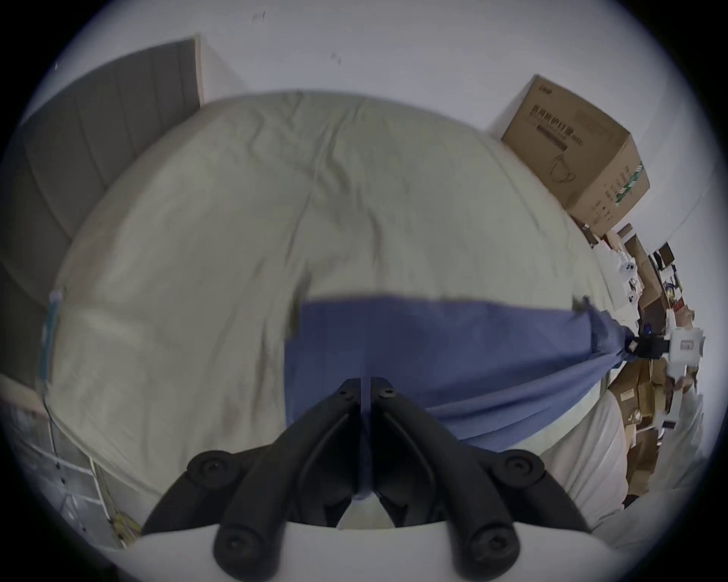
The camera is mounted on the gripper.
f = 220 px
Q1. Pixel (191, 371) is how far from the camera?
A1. 132 mm

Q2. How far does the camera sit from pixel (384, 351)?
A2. 168 mm

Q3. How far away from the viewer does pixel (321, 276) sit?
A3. 195 mm

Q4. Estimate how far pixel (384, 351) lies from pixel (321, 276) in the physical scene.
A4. 87 mm

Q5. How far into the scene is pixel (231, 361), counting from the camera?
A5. 145 mm

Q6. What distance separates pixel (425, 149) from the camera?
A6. 371 mm

